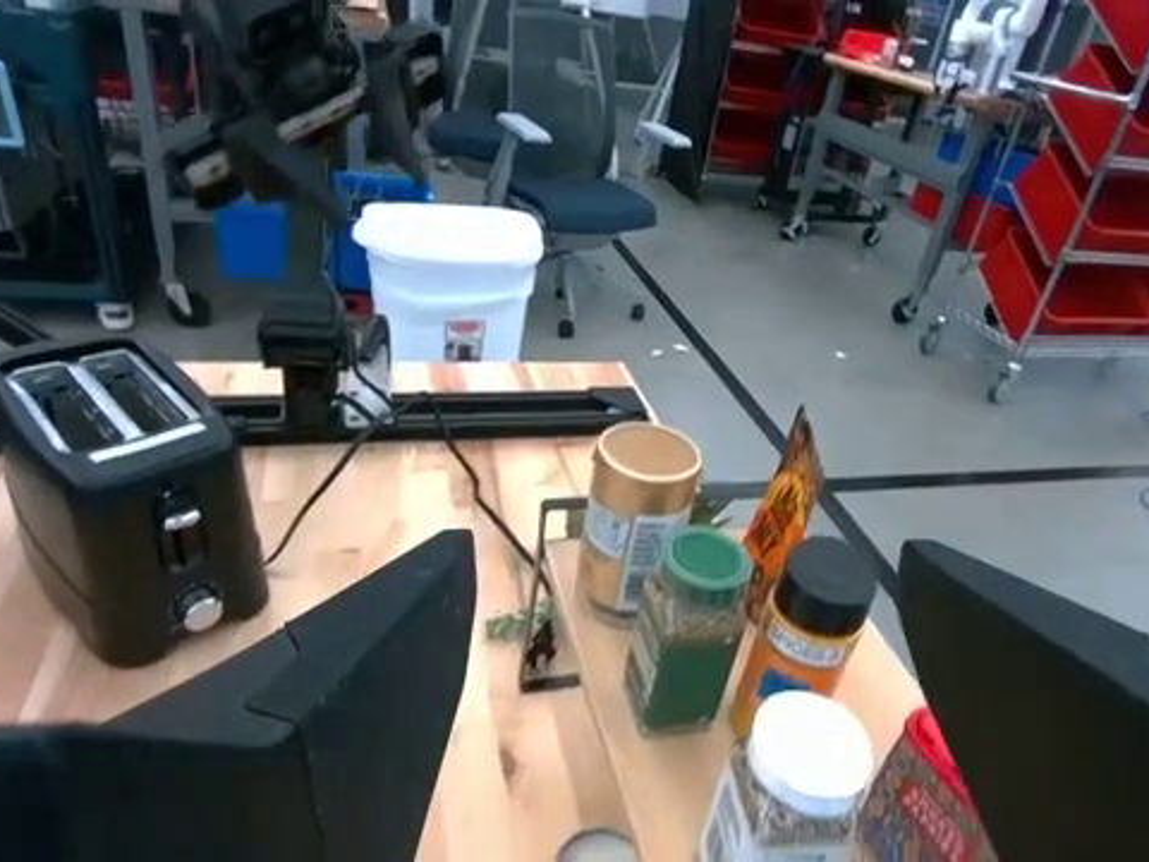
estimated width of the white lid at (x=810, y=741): 1.7 inches
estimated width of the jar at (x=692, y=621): 2.0 inches
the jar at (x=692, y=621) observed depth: 14.1 inches
